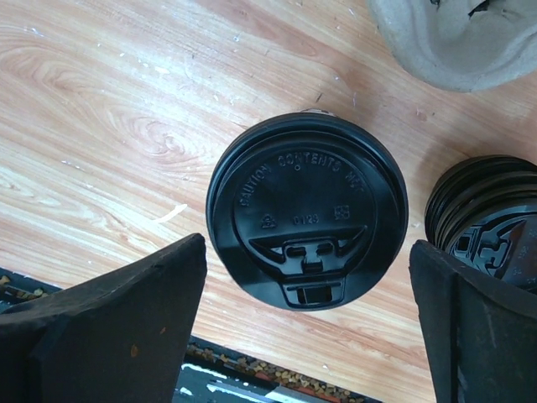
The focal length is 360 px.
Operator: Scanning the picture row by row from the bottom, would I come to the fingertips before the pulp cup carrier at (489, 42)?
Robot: Yes.
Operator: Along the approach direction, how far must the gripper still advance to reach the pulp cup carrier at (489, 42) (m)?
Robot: Around 0.083 meters.
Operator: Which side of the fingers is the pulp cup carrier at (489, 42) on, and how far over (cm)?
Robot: Right 8.5 centimeters.
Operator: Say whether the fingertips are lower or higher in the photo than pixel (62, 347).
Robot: Higher.
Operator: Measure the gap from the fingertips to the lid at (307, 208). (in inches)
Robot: Around 0.6 inches.
